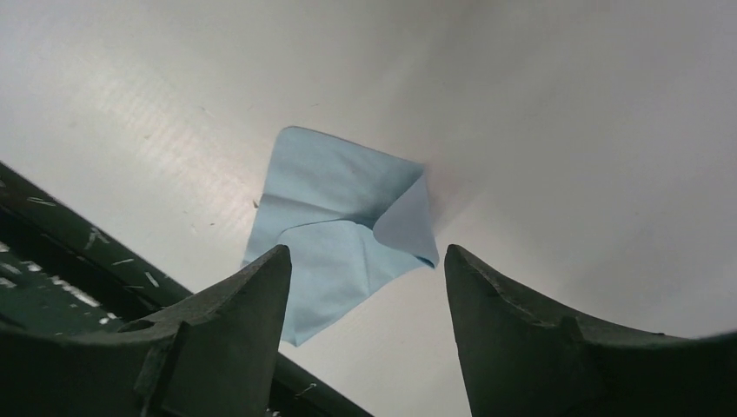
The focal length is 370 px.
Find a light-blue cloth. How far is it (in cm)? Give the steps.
Pixel: (344, 208)
Edge pixels: (254, 224), (416, 268)
Span in the image = sqrt((416 - 254)**2 + (268 - 224)**2) = 168 px
Physical span ~ 10.0 cm
Depth = focal length * physical span / span in the image = 370 * 10.0 / 168 = 22.0 cm
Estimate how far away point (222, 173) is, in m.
0.198
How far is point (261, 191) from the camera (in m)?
0.205
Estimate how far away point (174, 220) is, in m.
0.205
